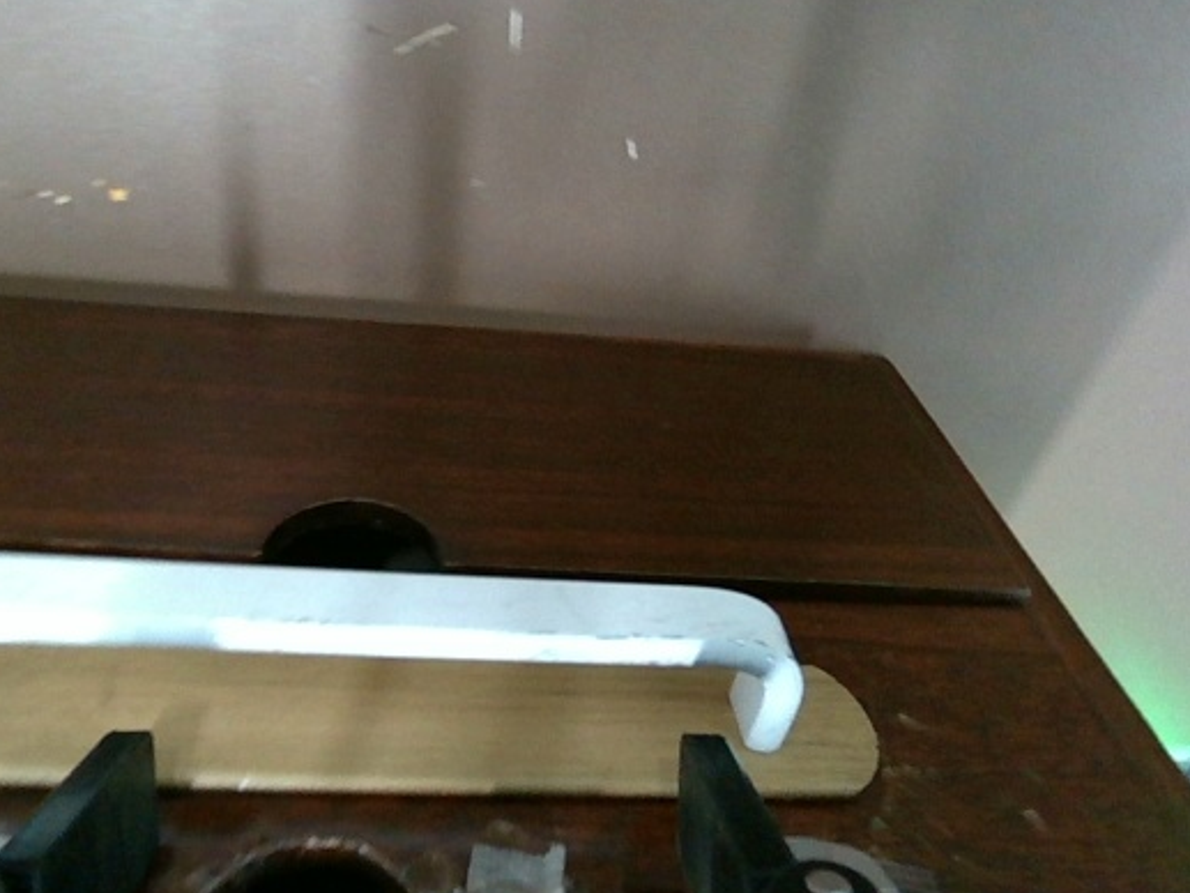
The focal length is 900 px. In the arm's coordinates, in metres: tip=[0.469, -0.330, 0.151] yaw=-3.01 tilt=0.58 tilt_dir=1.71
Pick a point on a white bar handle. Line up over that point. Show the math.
White bar handle: at (309, 615)
Going straight down, the gripper lands at: (418, 756)
Offset right in the picture ~ -0.015 m
Offset up in the picture ~ 0.036 m
Picture right, in the arm's axes = (cos(yaw), sin(yaw)) = (cos(-3.01), sin(-3.01)) = (-0.991, -0.131)
Picture up, in the arm's axes = (-sin(yaw), cos(yaw)) = (0.131, -0.991)
Move = offset right * picture right + offset up * picture up = -0.015 * (-0.991, -0.131) + 0.036 * (0.131, -0.991) = (0.020, -0.034) m
New position = tip + move = (0.469, -0.330) + (0.020, -0.034) = (0.489, -0.364) m
Length of the move = sqrt(0.020**2 + (-0.034)**2) = 0.039 m
Lined up before moving (within 0.02 m)? 0.039 >= 0.02, so no
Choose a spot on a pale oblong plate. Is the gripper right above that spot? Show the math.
Pale oblong plate: at (309, 728)
Going straight down, the gripper lands at: (418, 756)
Offset right in the picture ~ -0.019 m
Offset up in the picture ~ 0.006 m
Picture right, in the arm's axes = (cos(yaw), sin(yaw)) = (cos(-3.01), sin(-3.01)) = (-0.991, -0.131)
Picture up, in the arm's axes = (-sin(yaw), cos(yaw)) = (0.131, -0.991)
Move = offset right * picture right + offset up * picture up = -0.019 * (-0.991, -0.131) + 0.006 * (0.131, -0.991) = (0.020, -0.003) m
New position = tip + move = (0.469, -0.330) + (0.020, -0.003) = (0.489, -0.333) m
Length of the move = sqrt(0.020**2 + (-0.003)**2) = 0.02022 m
Lined up (within 0.02 m)? 0.02022 >= 0.02, so no
